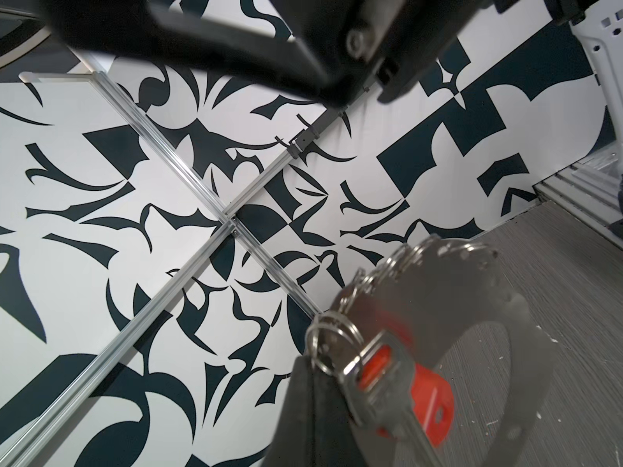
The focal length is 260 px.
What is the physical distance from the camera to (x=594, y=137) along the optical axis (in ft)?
1.856

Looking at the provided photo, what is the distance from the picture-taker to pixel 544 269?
480mm

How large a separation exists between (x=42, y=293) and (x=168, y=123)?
0.498 m

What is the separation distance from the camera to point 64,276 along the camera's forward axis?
1.556ft

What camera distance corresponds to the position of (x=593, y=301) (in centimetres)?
39.3

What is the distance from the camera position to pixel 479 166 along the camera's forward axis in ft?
2.093

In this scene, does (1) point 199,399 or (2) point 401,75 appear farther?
(1) point 199,399

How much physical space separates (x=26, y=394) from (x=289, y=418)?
0.542m

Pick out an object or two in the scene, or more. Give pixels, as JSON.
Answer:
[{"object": "keys", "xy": [398, 404]}, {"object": "keyring", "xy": [321, 343]}, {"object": "red plastic tag", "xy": [432, 400]}]

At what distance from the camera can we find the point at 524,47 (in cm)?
51.9

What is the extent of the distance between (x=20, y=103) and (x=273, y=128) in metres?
0.537

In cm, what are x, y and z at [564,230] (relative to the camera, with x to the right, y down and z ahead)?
(48.6, -0.5, 50.5)

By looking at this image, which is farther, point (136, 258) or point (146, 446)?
point (136, 258)

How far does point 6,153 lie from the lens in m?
0.485

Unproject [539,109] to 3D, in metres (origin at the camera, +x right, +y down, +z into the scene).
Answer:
(0.499, -0.254, 0.562)

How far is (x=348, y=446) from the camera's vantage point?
2.36 inches

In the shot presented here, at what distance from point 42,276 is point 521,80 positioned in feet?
3.246
